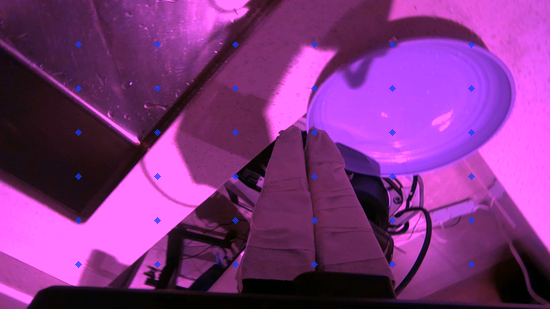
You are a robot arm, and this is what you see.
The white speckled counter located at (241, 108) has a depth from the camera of 31.1 centimetres.
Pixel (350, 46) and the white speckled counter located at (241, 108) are 13.0 centimetres apart.
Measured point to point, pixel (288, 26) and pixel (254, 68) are 5.4 centimetres apart.
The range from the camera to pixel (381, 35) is 26.4 centimetres.
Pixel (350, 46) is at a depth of 27.2 centimetres.
